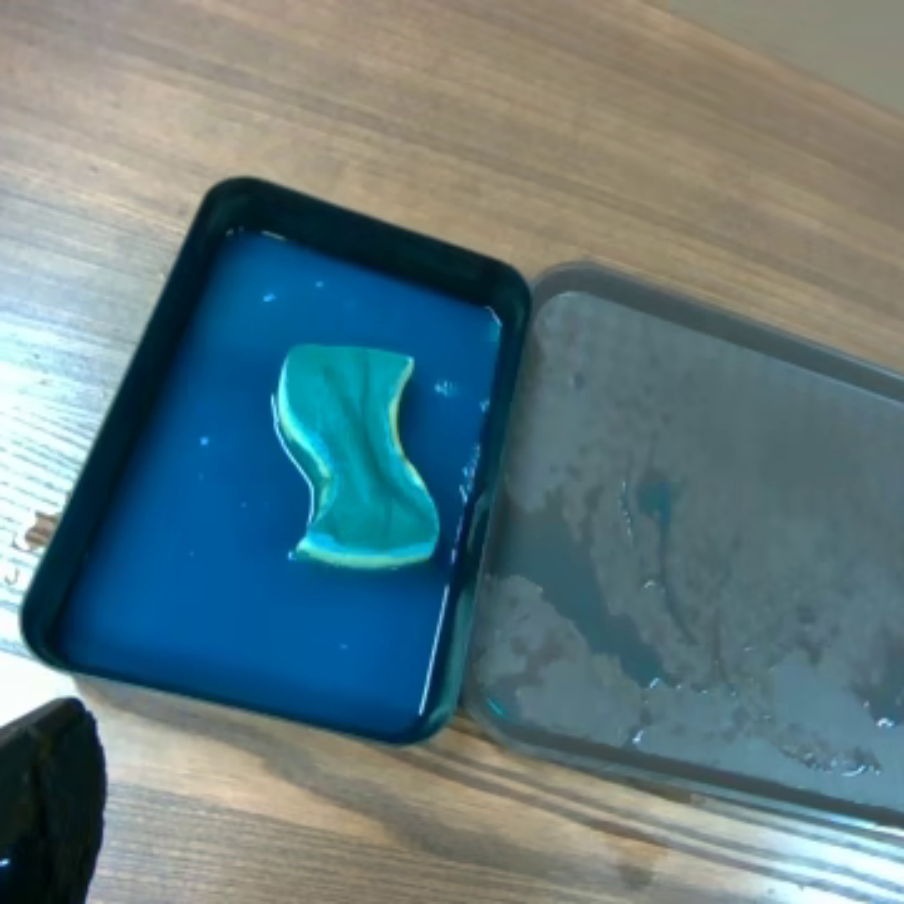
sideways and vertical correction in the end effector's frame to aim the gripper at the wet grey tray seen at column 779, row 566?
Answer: 0.161 m to the right, 0.203 m down
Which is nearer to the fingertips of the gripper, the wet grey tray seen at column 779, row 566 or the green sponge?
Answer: The green sponge
